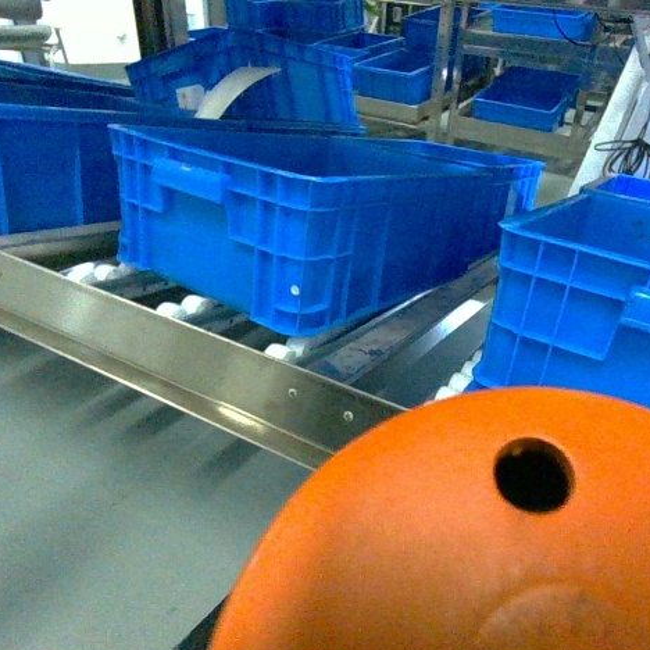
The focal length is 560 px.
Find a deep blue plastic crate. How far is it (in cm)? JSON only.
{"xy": [310, 235], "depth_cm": 53.2}
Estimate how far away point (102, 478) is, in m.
0.847
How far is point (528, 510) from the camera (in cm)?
7.4
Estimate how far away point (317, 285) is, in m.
0.568
